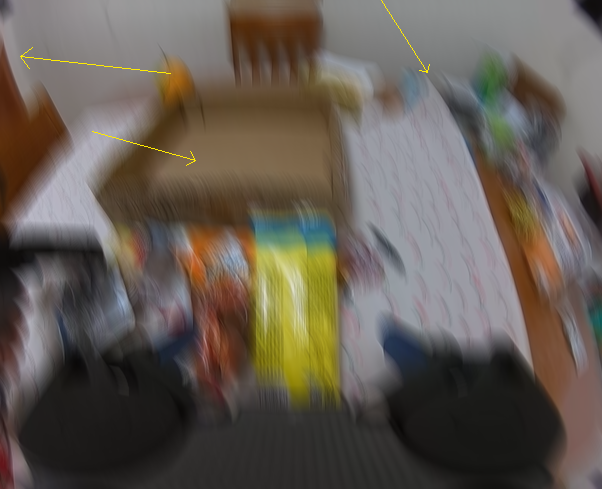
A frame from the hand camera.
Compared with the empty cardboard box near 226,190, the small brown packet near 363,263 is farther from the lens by 1.8 inches.
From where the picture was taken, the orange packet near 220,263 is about 9.8 inches away.
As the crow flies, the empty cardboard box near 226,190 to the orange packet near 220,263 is 2.6 inches.
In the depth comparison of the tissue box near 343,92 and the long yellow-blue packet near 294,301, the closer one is the long yellow-blue packet.
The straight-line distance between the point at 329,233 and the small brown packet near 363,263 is 2.4 inches.
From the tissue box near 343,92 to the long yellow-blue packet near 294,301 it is 14.7 inches.
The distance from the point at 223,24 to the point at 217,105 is 37.3 inches.
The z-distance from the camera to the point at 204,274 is 9.6 inches.
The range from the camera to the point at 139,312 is 9.5 inches.
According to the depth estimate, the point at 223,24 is 34.9 inches from the camera.
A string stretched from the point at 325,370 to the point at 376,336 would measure 2.5 inches.
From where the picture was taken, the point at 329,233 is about 9.2 inches away.
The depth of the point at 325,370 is 7.8 inches.
